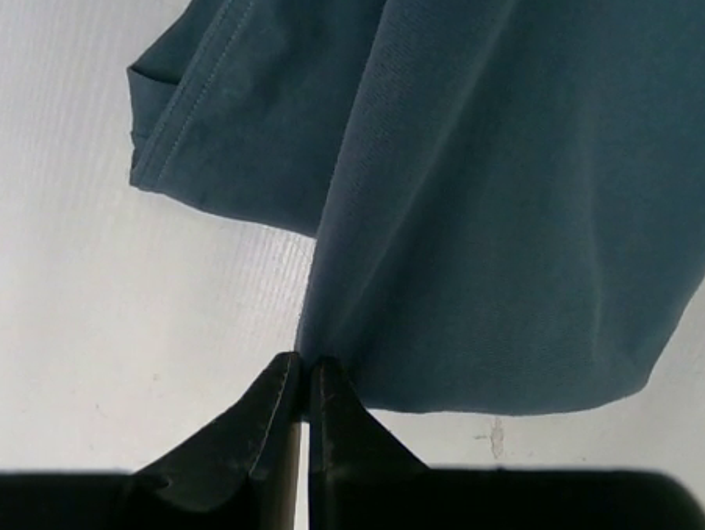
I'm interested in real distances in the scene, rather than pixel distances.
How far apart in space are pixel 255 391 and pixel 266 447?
26 millimetres

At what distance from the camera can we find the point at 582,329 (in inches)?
9.06

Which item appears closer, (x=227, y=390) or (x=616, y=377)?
(x=616, y=377)

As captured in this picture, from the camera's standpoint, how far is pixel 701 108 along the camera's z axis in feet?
0.754

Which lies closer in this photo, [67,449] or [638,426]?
[638,426]

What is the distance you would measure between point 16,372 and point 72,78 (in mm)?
153

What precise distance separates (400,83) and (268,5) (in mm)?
119

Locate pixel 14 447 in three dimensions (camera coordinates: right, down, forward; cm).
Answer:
(-18.5, 10.0, 32.1)

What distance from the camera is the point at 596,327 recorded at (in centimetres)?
23.7

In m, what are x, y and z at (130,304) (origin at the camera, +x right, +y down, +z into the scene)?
(-0.107, 0.019, 0.289)

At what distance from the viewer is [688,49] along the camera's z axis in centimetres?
22.1

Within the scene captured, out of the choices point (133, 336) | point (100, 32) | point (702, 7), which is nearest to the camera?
point (702, 7)

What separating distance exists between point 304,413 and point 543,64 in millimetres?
151

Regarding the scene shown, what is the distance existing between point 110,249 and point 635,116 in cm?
22.6

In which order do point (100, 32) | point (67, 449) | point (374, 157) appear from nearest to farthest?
1. point (374, 157)
2. point (100, 32)
3. point (67, 449)

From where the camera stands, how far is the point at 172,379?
302 mm

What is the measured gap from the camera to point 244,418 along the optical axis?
0.098 meters

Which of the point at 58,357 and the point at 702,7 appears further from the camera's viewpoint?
the point at 58,357

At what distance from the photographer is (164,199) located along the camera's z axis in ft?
0.891

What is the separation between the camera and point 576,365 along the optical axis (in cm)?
23.5

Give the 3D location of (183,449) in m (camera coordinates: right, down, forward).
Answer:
(-0.024, 0.026, 0.085)

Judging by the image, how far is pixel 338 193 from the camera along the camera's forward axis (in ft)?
0.457

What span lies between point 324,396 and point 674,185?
18.9 centimetres
